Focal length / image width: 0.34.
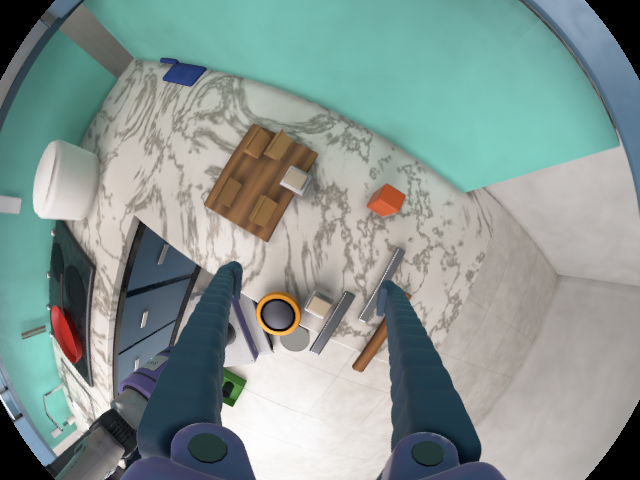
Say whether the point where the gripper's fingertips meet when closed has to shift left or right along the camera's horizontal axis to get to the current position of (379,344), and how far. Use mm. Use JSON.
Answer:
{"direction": "right", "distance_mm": 191}

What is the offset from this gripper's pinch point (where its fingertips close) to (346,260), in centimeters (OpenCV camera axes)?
(8.7, -1.0, 29.9)

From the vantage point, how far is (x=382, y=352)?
600mm

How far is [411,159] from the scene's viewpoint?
600 mm

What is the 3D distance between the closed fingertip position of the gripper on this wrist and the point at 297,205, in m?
0.340

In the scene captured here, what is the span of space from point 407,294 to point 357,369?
0.277 m

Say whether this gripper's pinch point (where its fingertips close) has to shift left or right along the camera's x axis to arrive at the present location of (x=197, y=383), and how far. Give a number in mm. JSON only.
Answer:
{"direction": "left", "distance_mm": 28}

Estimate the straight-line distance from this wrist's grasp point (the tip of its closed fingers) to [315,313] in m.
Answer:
0.266

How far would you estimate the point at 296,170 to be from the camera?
20.22 inches

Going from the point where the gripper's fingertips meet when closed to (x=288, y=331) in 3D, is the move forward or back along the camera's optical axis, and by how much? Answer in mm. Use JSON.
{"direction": "forward", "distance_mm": 237}

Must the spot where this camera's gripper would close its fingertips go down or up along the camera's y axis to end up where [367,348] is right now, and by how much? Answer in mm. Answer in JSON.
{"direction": "down", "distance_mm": 256}

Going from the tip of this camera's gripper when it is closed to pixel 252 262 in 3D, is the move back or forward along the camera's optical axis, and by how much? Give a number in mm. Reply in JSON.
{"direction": "forward", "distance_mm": 291}

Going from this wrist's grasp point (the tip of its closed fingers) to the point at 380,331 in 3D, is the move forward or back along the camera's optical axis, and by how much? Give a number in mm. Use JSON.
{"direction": "forward", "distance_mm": 280}

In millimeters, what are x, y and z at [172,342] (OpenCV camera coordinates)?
(-1296, 901, 1433)

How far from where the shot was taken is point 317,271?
592 mm

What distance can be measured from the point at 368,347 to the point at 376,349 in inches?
1.06

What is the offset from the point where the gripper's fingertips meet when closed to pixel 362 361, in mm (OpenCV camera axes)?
(142, 301, 278)

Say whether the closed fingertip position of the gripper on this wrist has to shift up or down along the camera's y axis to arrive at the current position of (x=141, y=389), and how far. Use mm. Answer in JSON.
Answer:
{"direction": "down", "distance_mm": 428}

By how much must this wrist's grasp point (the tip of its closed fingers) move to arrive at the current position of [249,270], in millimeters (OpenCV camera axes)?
(-187, 19, 291)

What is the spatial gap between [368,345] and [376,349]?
0.096ft
